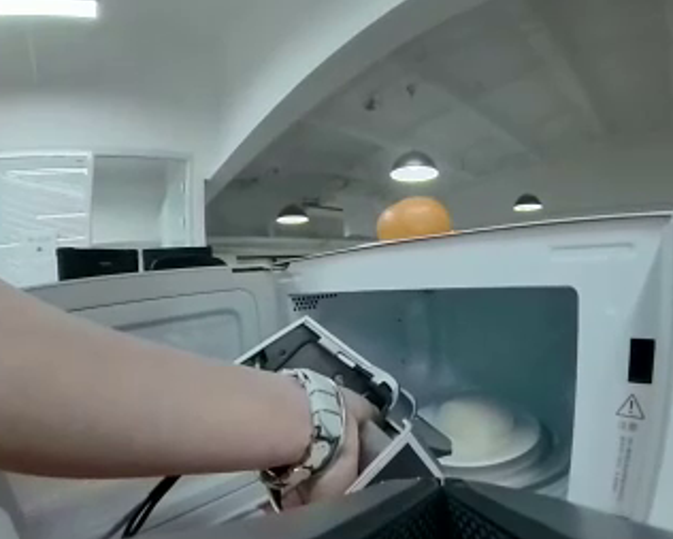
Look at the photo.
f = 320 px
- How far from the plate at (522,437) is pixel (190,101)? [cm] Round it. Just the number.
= 371
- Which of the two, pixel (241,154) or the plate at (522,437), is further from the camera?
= pixel (241,154)
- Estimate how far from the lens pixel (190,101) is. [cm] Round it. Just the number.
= 309
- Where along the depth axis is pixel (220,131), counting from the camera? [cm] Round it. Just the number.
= 302
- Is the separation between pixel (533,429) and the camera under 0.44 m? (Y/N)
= Y.
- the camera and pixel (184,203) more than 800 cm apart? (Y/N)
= N.
